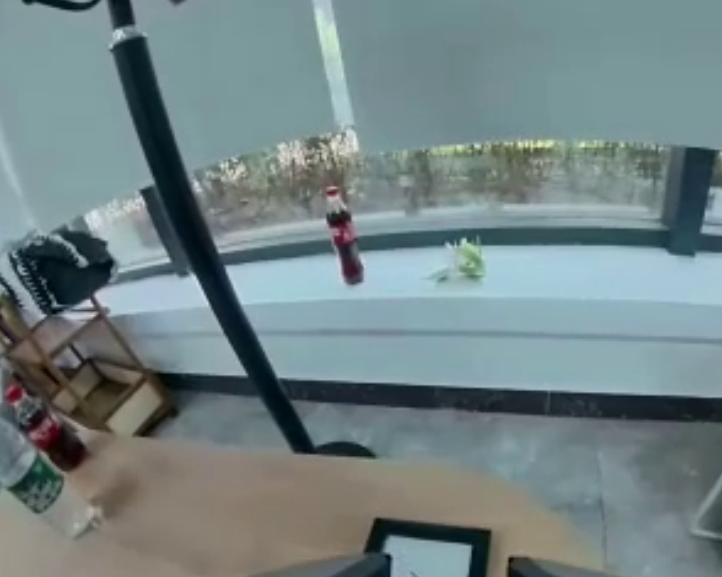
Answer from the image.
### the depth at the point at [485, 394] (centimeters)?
97.4cm

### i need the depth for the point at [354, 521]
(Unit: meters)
0.316m

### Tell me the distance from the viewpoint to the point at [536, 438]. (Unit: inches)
34.3in

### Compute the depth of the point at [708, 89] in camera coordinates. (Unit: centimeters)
55.3cm

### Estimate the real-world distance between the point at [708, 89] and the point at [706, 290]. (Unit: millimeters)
452mm

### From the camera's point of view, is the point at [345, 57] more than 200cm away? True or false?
false

